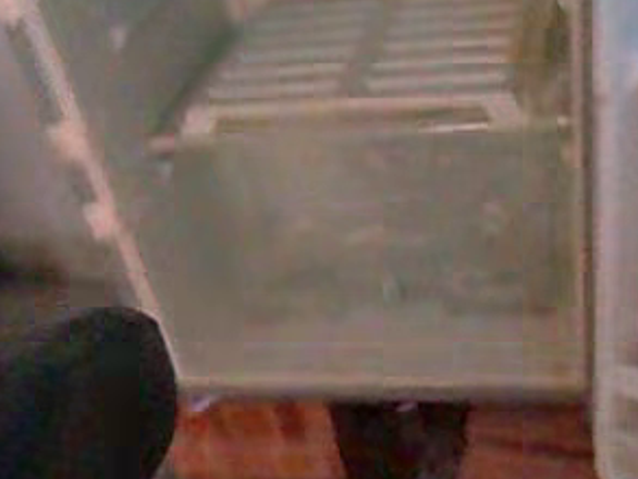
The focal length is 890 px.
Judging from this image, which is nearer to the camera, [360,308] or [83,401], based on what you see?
[83,401]

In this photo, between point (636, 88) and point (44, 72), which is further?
point (44, 72)

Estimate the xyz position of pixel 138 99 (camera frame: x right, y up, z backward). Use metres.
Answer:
(-0.149, 0.116, -0.764)

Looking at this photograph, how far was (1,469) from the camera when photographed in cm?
6.9

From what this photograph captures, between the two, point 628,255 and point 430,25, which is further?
point 430,25

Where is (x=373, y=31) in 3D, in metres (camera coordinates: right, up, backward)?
(0.049, 0.184, -0.802)

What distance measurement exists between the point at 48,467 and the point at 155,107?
73.5 centimetres

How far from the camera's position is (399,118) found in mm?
743

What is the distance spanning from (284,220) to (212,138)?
10.5cm

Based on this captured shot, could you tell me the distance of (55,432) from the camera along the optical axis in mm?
76

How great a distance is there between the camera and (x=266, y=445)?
84.4 cm

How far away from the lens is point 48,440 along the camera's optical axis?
75mm

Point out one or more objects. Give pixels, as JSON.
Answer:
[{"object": "clear crisper drawer", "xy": [364, 220]}]

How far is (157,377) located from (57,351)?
0.02 m

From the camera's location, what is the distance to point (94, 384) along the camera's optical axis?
0.281 feet

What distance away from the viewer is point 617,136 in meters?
0.42

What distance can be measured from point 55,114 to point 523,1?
1.369 ft

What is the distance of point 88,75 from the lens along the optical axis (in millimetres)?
698
